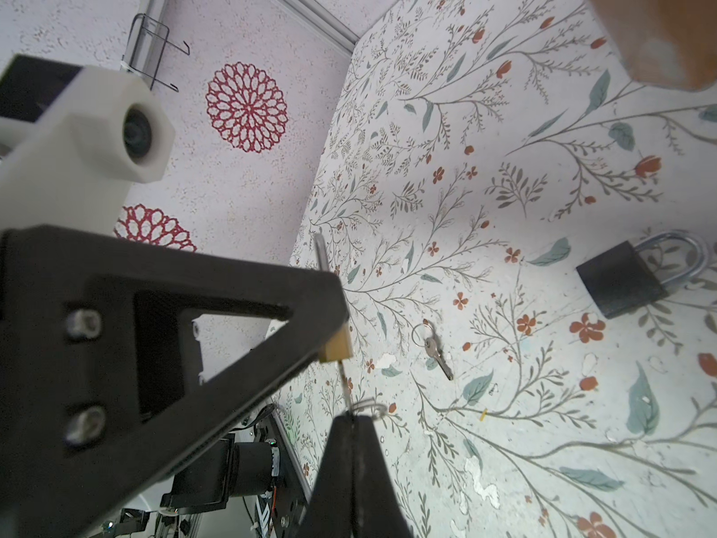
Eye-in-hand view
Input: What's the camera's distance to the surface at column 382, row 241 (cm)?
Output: 38.0
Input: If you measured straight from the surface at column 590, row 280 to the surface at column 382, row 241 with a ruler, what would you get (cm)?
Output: 23.3
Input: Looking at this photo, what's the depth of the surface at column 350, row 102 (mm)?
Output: 598
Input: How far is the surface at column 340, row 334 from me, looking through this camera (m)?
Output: 0.092
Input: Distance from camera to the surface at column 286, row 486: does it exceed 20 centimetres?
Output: yes
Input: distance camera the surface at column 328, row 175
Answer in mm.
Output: 594
